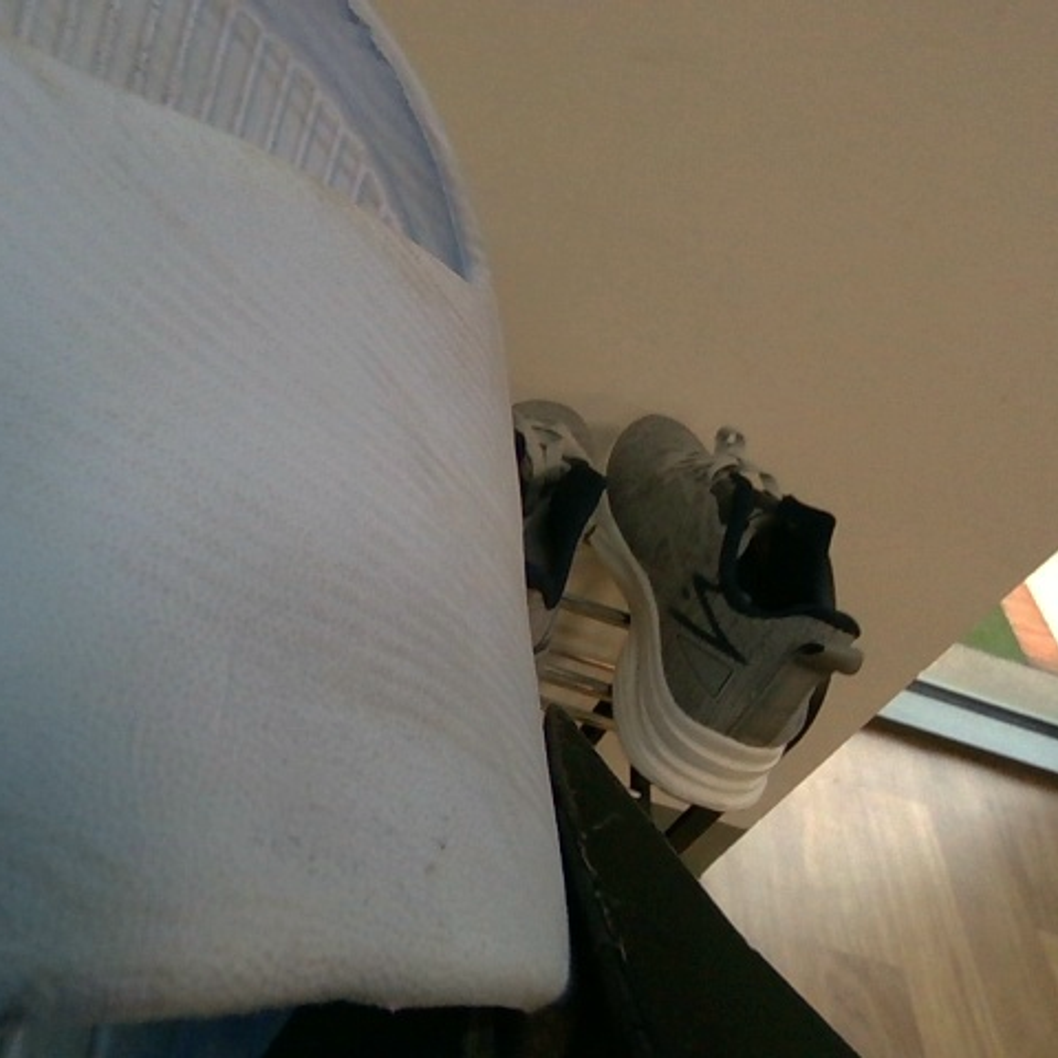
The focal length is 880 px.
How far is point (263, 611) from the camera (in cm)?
6.2
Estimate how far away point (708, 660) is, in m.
0.326
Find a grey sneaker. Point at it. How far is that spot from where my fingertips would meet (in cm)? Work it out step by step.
Where the fingertips would meet: pixel (514, 736), depth ≈ 10.0 cm
Grey sneaker: pixel (741, 638), depth ≈ 31.7 cm
Forward = object depth − fingertip depth = 31.7 − 10.0 = 21.7 cm
Right of the fingertips ≈ 9.9 cm
Down from the fingertips ≈ 1.3 cm
Straight-line distance = √(forward² + right² + down²) = √(21.7² + 9.9² + 1.3²) = 23.9 cm
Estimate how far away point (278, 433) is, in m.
0.065
